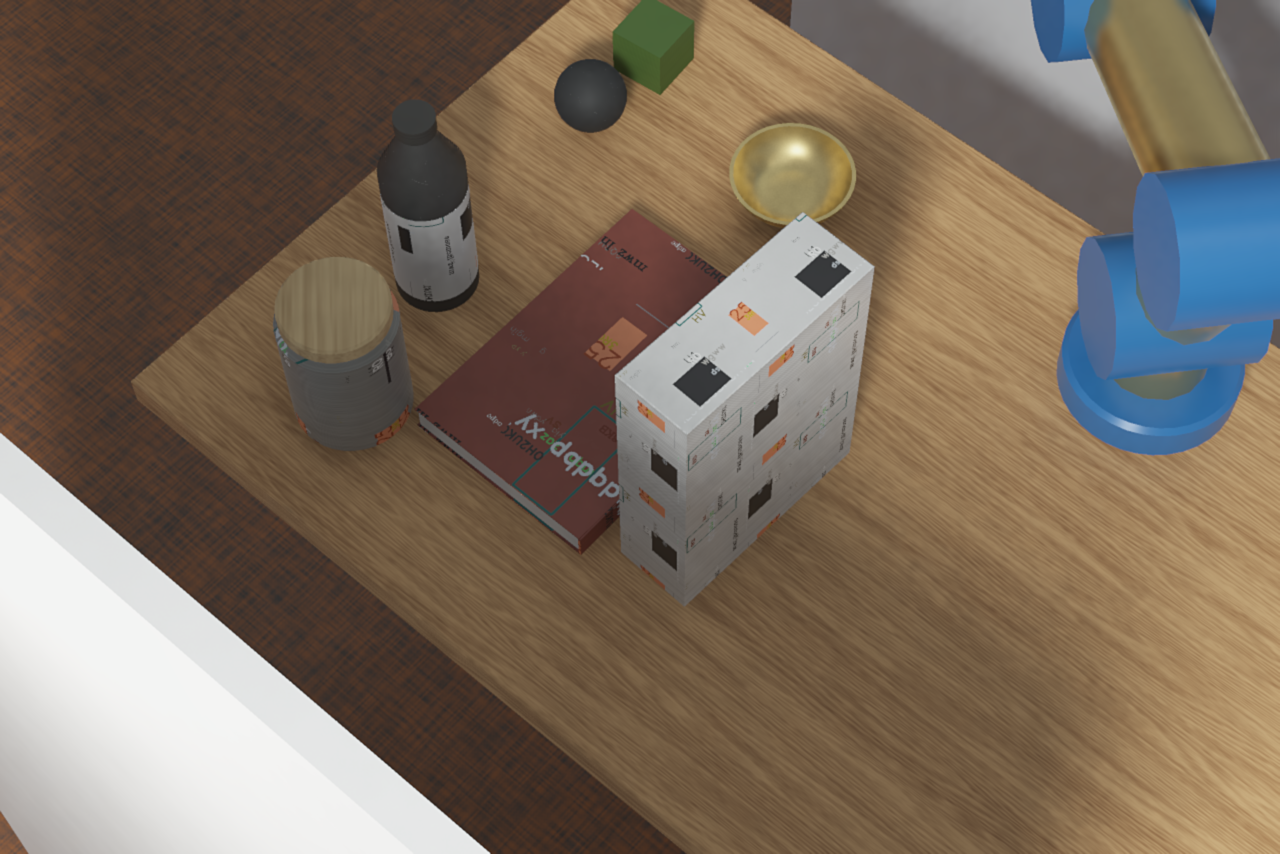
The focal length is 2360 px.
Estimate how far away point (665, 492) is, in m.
1.516
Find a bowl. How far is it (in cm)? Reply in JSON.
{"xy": [792, 174], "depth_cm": 181.4}
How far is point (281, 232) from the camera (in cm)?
260.2
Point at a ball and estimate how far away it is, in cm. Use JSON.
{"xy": [590, 95], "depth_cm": 179.6}
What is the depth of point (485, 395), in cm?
169.3
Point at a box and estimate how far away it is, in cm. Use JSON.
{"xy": [740, 406], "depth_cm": 146.7}
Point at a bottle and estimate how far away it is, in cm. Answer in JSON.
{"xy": [427, 212], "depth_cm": 164.9}
